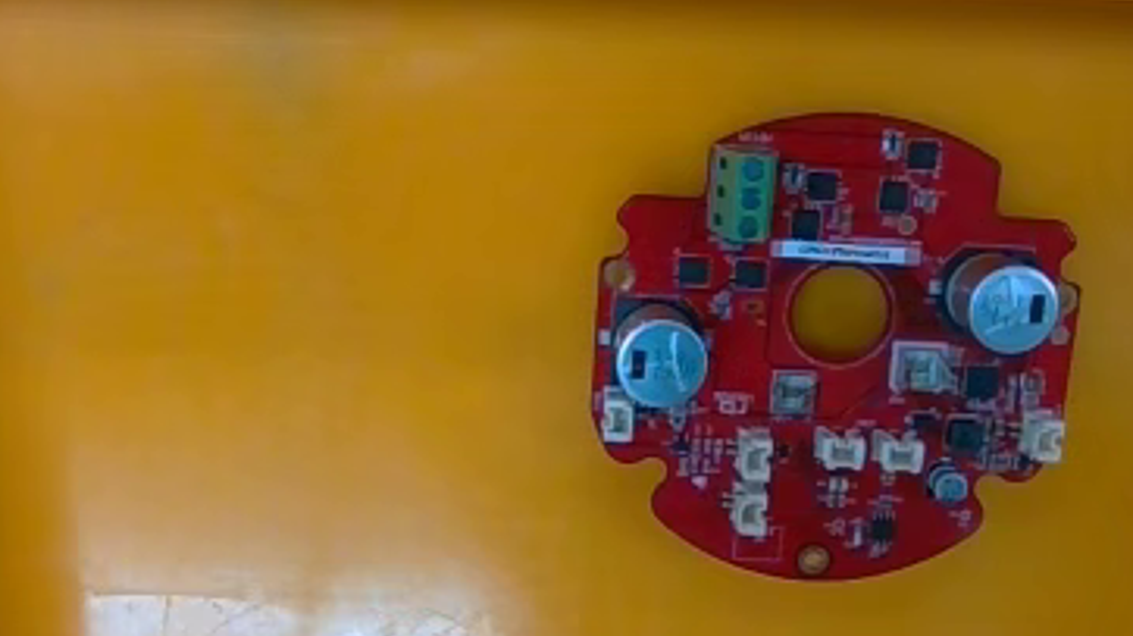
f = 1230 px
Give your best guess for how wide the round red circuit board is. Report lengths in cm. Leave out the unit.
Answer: 8.9
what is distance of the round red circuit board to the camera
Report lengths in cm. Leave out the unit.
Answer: 23.4
